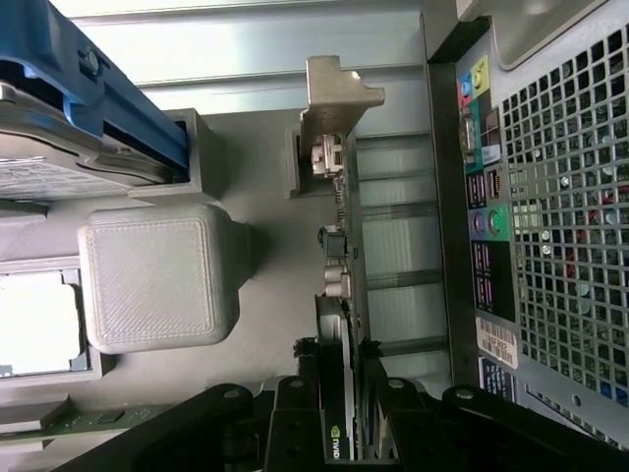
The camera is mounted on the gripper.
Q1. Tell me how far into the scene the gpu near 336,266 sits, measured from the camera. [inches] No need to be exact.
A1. roughly 6 in

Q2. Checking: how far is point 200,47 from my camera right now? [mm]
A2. roughly 217 mm

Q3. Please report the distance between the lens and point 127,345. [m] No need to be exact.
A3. roughly 0.07 m

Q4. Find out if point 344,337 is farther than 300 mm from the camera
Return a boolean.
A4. false

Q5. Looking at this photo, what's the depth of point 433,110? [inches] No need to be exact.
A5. roughly 8 in

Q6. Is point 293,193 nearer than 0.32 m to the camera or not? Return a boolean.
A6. true

